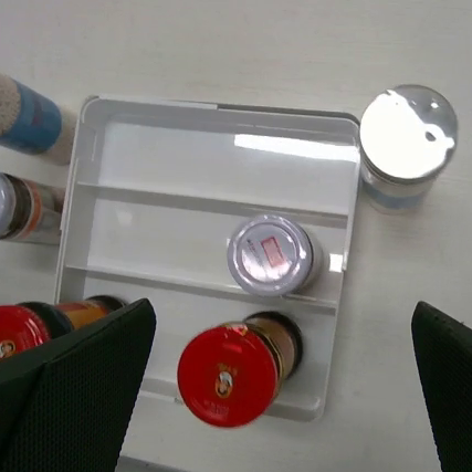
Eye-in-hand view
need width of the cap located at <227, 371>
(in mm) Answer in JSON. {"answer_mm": 65}
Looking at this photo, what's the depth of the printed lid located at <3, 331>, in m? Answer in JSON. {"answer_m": 0.302}
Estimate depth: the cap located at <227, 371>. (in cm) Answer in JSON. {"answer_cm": 27.5}
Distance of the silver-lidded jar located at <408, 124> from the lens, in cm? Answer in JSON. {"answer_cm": 25.4}
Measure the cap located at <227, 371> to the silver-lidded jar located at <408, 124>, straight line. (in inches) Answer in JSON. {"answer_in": 7.4}
